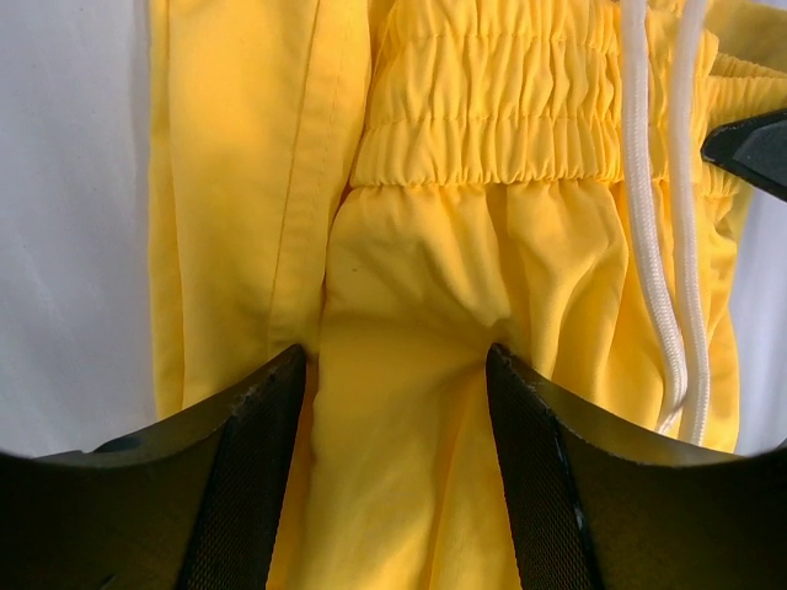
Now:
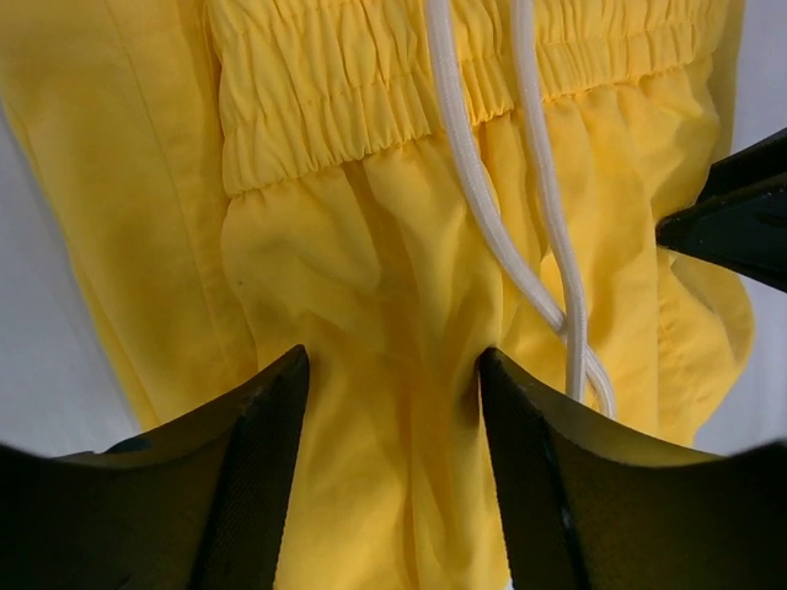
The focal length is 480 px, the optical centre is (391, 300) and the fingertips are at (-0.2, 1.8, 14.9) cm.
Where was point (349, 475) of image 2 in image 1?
[392, 495]
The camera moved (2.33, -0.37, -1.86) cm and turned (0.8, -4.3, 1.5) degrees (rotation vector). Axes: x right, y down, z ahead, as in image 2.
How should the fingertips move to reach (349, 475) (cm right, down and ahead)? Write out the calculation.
Same point in image 1: (392, 495)
Lens distortion: small
Without the rotation = (392, 495) rotated by (-0.8, 4.3, -1.5) degrees = (433, 503)
Shift in x = 433 - 349 = 84 px
Pixels from centre = 433 - 391 = 42 px
Depth = (focal length × move right - pixels from centre × move ahead) / shift = (480 × 2.33 - 42 × (-1.86)) / 84 = (1118.4 - (-78.12)) / 84 = 1196.52 / 84 = 14.2 cm
Right of the camera = (x - centre x) × depth / focal length = (349 - 391) × 14.2 / 480 = -1.2 cm
Down from the camera = (y - centre y) × depth / focal length = (475 - 300) × 14.2 / 480 = 5.2 cm
From the fingertips = (right, down, depth) - fingertips = (-1.2, 5.2, 14.2) - (-0.2, 1.8, 14.9) = (-1.0, 3.4, -0.7) cm
If I closed now, would that point be between the fingertips? maybe
